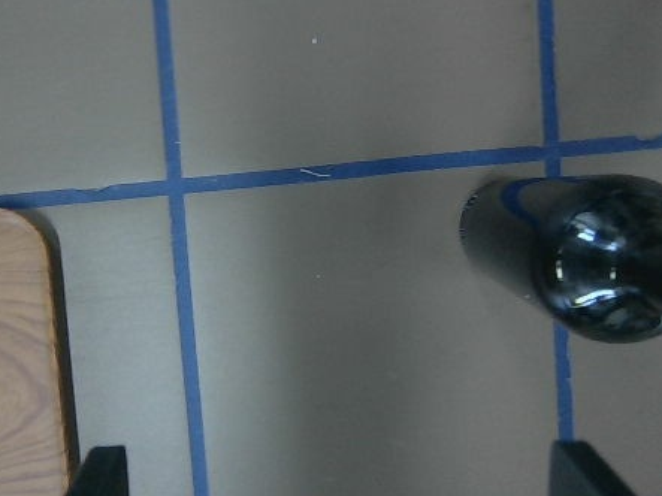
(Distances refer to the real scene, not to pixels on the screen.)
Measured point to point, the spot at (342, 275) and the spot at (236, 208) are 82 mm apart.
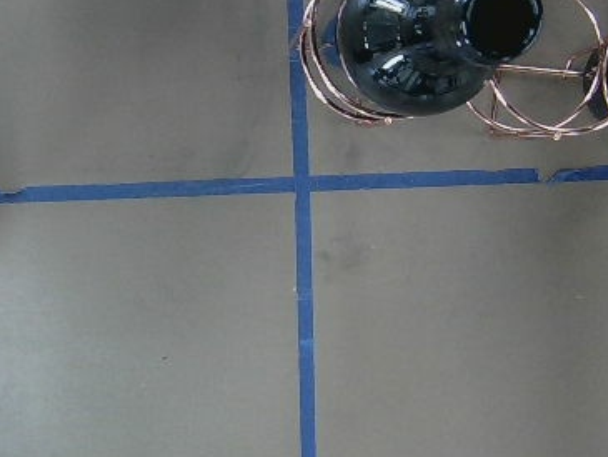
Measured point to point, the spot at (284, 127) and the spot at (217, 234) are 80 mm apart.
